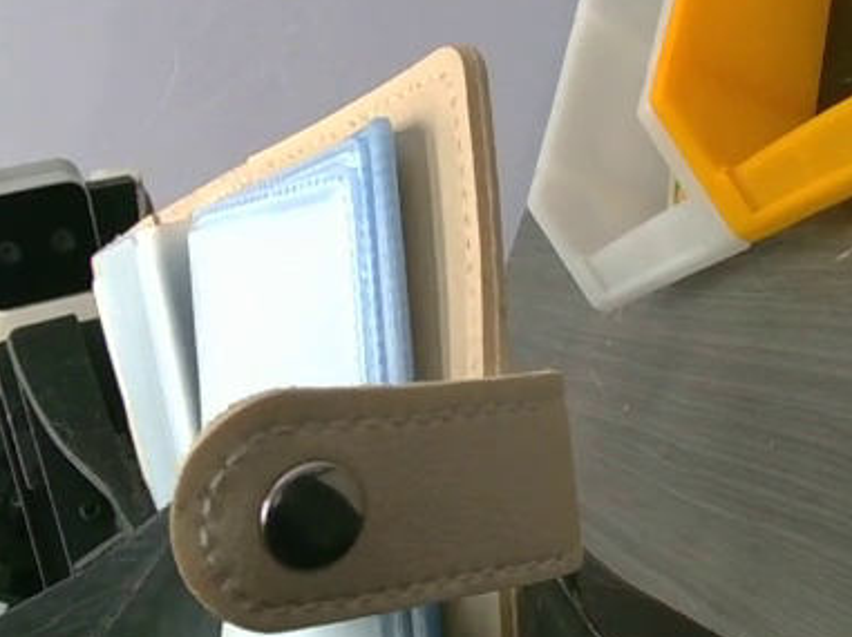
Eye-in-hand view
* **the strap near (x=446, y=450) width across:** 2.1 cm
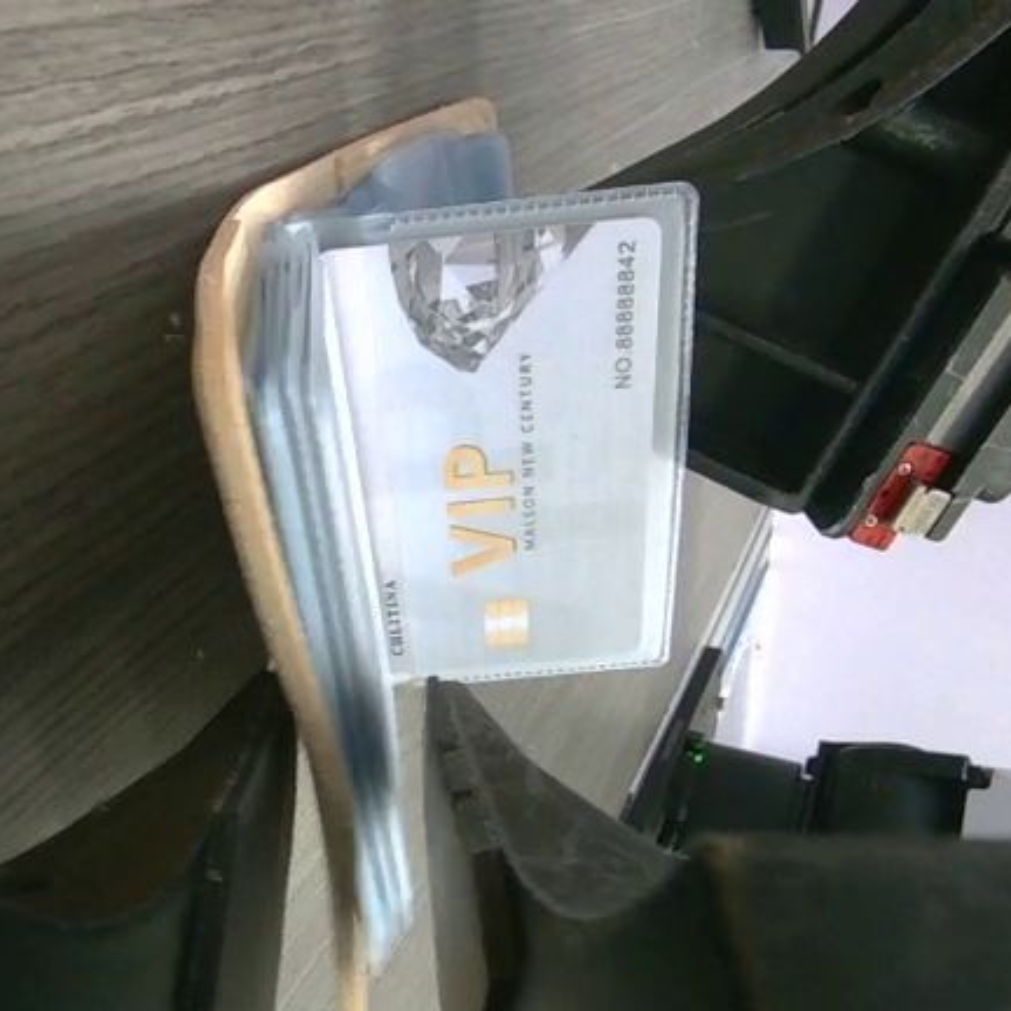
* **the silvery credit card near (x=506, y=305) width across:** 4.6 cm
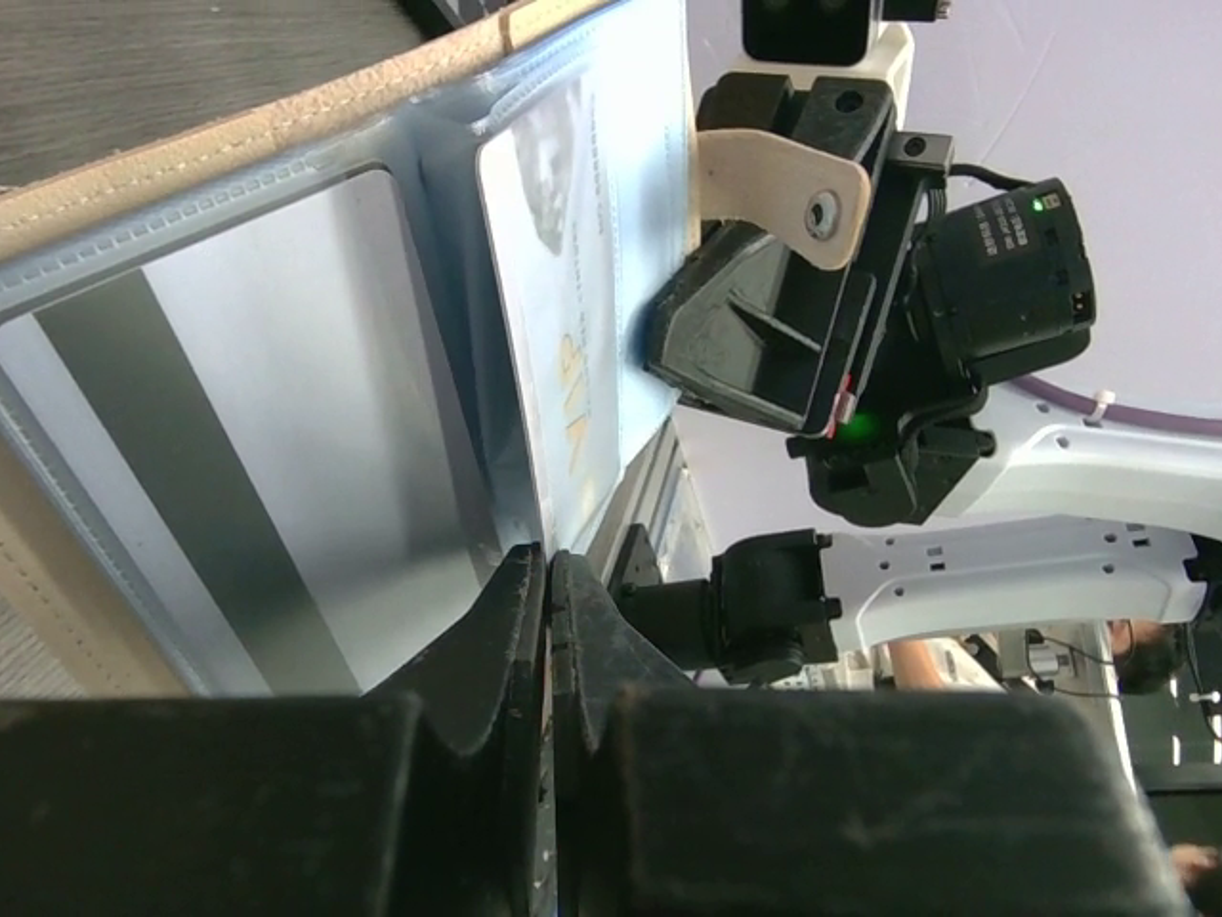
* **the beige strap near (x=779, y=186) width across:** 1.9 cm
